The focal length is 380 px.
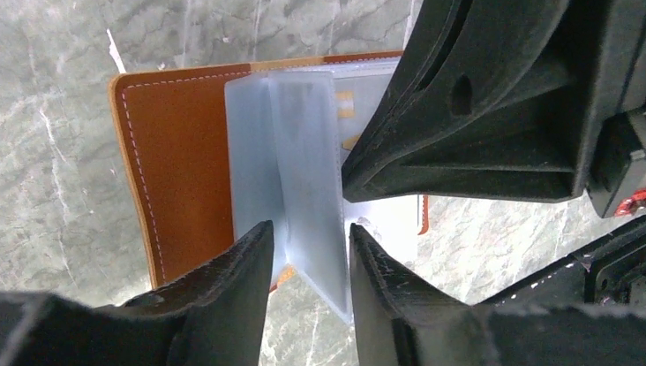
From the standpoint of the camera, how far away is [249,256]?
0.11m

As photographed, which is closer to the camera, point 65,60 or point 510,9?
point 510,9

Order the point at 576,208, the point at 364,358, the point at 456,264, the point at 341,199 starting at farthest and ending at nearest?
the point at 576,208
the point at 456,264
the point at 341,199
the point at 364,358

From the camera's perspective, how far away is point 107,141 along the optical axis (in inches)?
6.18

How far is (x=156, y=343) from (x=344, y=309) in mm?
102

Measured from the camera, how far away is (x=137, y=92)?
11.4cm

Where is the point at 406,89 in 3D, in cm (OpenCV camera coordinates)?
(2.4, -2.6, 10.8)

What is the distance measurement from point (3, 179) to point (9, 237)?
0.02 metres

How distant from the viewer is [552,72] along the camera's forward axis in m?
0.07

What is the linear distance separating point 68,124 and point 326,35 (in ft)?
0.38

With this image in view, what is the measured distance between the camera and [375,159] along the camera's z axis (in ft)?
0.39

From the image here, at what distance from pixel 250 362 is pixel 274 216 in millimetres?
57

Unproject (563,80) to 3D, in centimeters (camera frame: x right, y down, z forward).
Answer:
(4.7, -2.0, 7.3)

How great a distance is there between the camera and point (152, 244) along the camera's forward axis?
0.410 feet

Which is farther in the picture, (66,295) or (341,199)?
(66,295)

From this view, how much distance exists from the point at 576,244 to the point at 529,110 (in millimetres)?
251

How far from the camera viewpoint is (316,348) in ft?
0.74

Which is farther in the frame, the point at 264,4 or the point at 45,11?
the point at 264,4

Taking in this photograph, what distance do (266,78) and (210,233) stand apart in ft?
0.20

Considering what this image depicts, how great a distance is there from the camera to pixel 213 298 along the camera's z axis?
77 mm

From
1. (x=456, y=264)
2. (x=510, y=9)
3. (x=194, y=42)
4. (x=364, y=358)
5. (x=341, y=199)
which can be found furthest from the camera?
(x=456, y=264)

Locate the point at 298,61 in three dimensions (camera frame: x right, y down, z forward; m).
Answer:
(-0.011, -0.056, 0.175)

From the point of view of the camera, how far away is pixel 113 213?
6.50 inches
